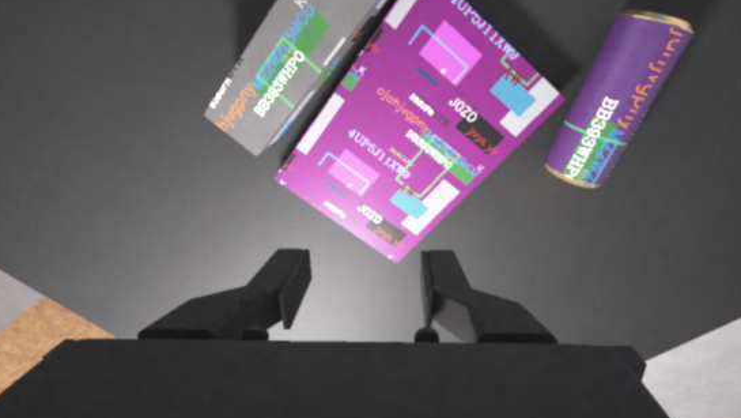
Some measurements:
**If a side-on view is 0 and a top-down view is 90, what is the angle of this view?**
60°

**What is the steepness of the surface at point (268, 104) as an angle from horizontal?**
0°

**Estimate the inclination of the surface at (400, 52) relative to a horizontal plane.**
0°

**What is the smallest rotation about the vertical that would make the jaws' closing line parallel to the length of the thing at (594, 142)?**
75°

